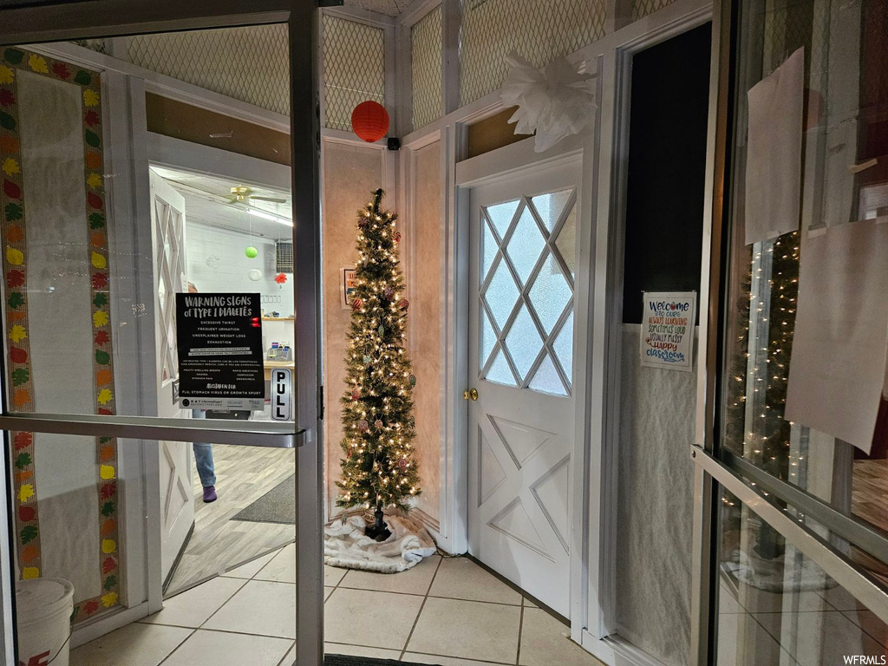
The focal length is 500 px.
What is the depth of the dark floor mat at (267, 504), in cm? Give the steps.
Opposite edges: (231, 519), (293, 475)
Physical size ≈ 22.4 cm
Size in the image = √((293 - 231)² + (519 - 475)²) = 76 px
Distance from the camera = focal length · physical size / size in the image = 500 · 22.4 / 76 = 147.4 cm
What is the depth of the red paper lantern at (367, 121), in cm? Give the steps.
Opposite edges: (370, 100), (370, 142)
Physical size ≈ 22.9 cm
Size in the image = 142 - 100 = 42 px
Distance from the camera = focal length · physical size / size in the image = 500 · 22.9 / 42 = 272.6 cm
